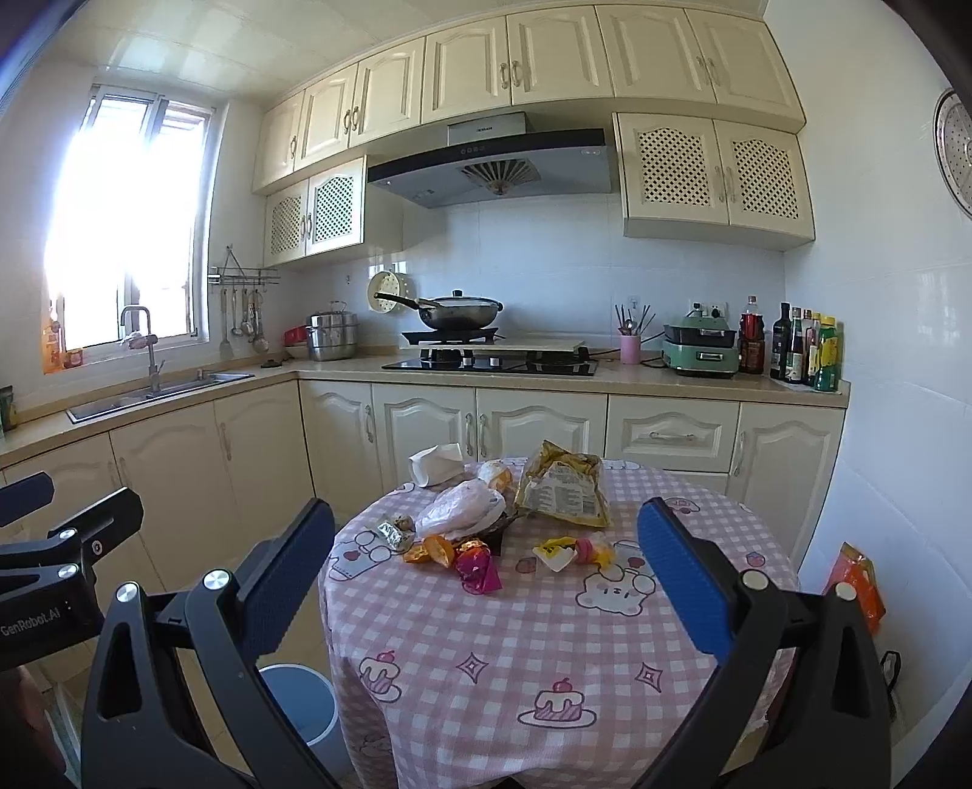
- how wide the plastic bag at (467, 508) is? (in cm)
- Probably around 5.8 centimeters.
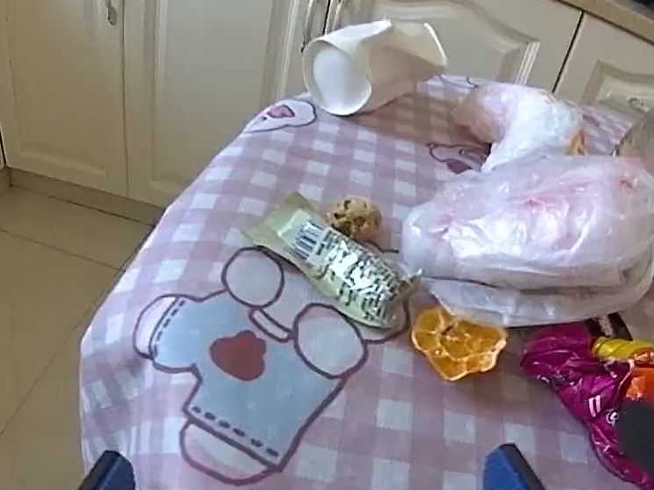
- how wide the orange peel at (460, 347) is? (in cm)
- Probably around 3.5 centimeters.
